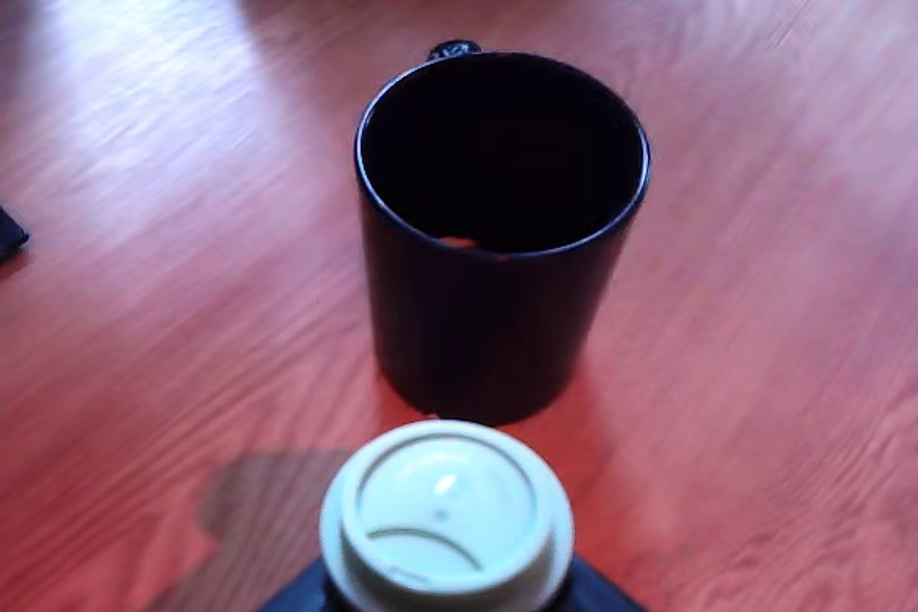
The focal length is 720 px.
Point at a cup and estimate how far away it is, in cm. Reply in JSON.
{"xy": [502, 162], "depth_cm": 25.1}
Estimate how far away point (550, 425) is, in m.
0.264
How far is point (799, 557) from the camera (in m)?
0.240
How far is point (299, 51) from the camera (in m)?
0.370
